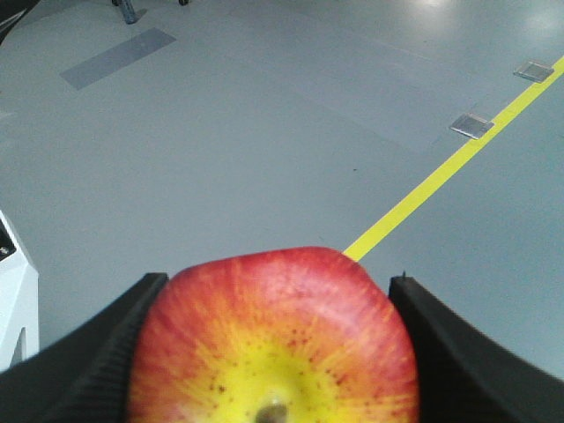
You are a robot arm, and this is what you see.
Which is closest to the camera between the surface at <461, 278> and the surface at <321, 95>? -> The surface at <461, 278>.
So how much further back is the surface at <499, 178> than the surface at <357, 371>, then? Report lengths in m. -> 1.36m.
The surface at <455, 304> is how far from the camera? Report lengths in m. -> 1.16m.
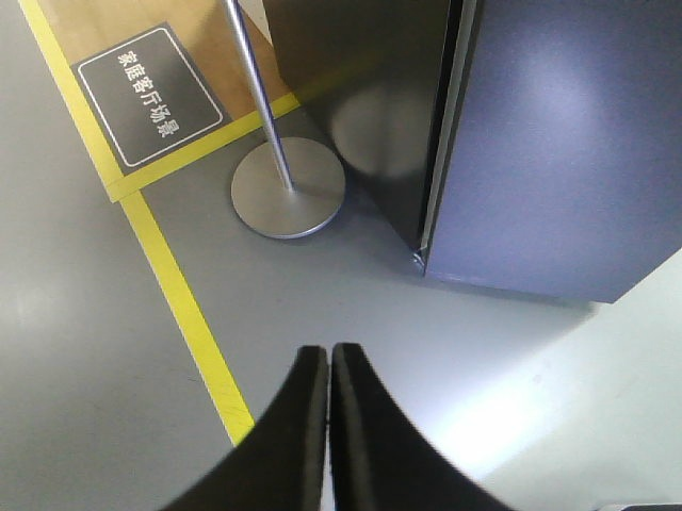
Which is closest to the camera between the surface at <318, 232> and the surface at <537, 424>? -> The surface at <537, 424>.
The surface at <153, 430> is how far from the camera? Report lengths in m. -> 1.03m.
